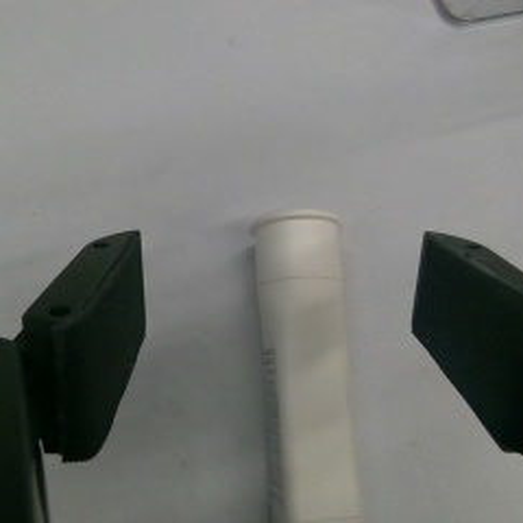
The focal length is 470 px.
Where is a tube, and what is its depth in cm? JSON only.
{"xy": [306, 360], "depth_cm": 12.8}
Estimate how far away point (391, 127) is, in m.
0.171
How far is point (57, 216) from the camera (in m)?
0.142
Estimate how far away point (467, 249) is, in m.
0.094
